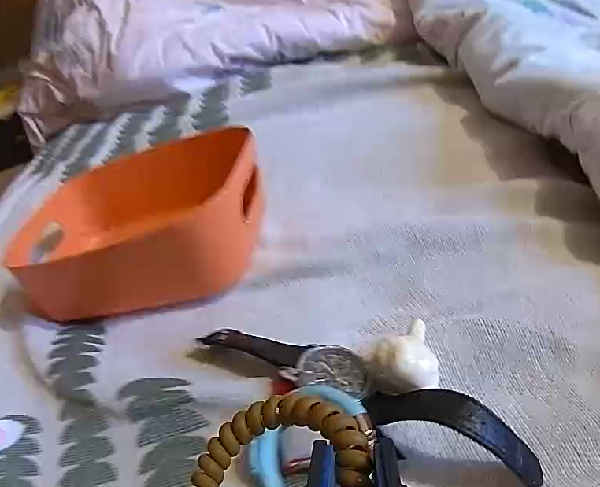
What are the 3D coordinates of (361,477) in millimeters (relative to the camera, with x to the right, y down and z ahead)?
(15, 59, 112)

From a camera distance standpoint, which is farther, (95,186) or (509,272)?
(95,186)

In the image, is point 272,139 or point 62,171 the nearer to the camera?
point 272,139

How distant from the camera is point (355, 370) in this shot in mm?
228

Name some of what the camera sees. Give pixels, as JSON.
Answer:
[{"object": "brown coil hair tie", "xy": [279, 466]}]

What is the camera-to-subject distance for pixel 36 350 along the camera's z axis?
12.34 inches

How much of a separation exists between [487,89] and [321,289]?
33.5cm

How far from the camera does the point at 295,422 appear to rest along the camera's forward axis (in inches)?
5.22

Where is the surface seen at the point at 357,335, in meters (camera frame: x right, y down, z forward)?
(0.032, 0.050, 0.264)

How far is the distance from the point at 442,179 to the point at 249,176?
6.46 inches

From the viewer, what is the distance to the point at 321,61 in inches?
28.61

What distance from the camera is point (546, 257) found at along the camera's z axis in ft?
0.945

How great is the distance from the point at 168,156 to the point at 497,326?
0.968 feet

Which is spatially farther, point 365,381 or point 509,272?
point 509,272

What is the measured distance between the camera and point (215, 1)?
2.569 ft

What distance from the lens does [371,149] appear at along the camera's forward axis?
0.467 metres

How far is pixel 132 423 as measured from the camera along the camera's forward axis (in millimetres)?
249

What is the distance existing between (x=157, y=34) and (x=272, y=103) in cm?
25.8
